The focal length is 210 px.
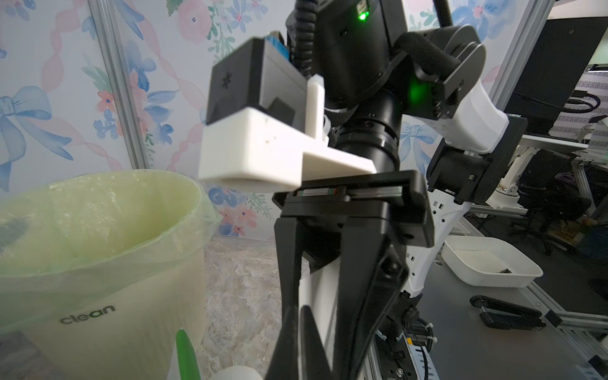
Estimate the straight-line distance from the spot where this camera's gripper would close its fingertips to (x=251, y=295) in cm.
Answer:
51.8

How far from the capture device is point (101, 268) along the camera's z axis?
0.225 meters

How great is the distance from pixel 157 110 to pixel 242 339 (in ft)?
2.096

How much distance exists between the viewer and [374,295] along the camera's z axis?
0.352 feet

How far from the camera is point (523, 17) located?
1.611ft

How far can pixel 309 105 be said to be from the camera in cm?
8.6

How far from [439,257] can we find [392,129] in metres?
0.764

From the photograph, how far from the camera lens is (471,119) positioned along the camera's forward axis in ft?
0.844

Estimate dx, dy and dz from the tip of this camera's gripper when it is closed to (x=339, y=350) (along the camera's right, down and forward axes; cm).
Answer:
(1.9, 2.1, 0.9)

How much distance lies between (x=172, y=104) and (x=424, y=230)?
2.399 feet

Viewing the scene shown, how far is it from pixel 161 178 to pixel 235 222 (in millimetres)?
389

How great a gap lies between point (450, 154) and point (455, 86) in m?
0.230

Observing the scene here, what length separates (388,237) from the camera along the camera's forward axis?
108 mm

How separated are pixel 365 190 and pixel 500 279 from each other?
2.586 ft

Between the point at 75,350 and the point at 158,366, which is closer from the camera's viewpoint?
the point at 75,350

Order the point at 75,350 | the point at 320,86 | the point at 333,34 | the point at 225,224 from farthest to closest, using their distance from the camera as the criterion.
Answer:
the point at 225,224
the point at 75,350
the point at 333,34
the point at 320,86

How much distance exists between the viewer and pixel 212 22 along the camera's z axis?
1.746 feet

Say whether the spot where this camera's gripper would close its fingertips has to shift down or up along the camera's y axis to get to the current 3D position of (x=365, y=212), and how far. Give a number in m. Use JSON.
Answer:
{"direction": "up", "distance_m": 0.041}

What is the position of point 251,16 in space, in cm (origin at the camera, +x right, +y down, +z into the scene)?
(-11.6, -40.5, 51.9)

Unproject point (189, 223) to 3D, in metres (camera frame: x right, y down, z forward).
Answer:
(-0.151, 0.038, 0.292)

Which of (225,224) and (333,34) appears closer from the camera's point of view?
(333,34)

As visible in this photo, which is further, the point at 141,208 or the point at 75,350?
the point at 141,208

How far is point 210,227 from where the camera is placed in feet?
0.968

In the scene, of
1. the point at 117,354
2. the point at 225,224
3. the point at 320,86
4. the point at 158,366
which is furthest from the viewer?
the point at 225,224

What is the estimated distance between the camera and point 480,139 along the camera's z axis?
0.286m

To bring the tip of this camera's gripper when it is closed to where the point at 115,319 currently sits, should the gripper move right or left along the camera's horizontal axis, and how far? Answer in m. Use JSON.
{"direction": "left", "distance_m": 0.231}

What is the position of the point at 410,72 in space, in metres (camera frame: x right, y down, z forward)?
(0.086, -0.087, 0.163)
